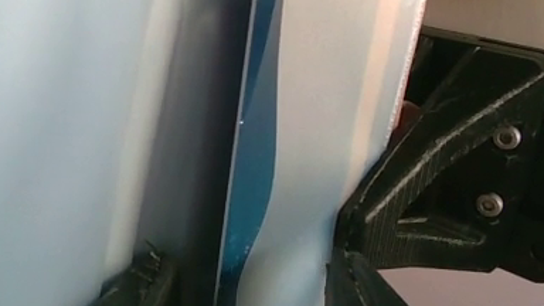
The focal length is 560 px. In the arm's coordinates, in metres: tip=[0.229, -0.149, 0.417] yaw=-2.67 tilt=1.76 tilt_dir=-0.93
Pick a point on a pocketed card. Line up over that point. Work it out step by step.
Pocketed card: pixel (244, 173)
Going straight down, the gripper lands at: (252, 280)
Error right in the image ≈ -0.016 m
Error up in the image ≈ -0.009 m (as if seen from straight overhead; perspective puts the point's pixel above the landing spot)
Image right, in the arm's axes = (cos(yaw), sin(yaw)) = (cos(-2.67), sin(-2.67)) = (-0.891, -0.454)
Image up, in the arm's axes = (-sin(yaw), cos(yaw)) = (0.454, -0.891)
Move = error right × image right + error up × image up = -0.016 × (-0.891, -0.454) + (-0.009) × (0.454, -0.891) = (0.010, 0.015) m
New position = tip + move = (0.229, -0.149) + (0.010, 0.015) = (0.239, -0.134) m
Length of the move = √(0.010² + 0.015²) = 0.018 m
Lined up already (within 0.02 m)? 0.018 < 0.02, so yes
